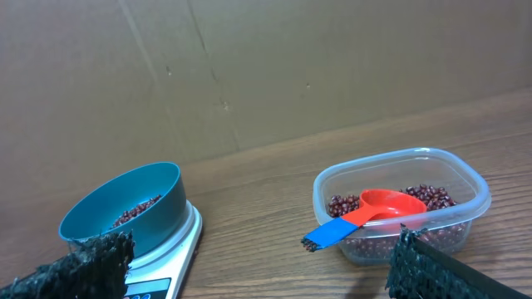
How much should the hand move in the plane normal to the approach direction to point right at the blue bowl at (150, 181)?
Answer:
192mm left and 168mm down
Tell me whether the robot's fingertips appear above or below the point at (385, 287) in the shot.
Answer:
above
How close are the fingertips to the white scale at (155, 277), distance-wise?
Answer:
298mm
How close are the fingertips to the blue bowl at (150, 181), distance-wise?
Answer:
405mm
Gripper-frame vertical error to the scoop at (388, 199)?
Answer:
111mm down
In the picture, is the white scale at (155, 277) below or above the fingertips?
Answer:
below
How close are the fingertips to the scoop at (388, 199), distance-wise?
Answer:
258mm
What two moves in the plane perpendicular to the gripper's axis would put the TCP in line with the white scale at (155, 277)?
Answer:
134mm left and 211mm down
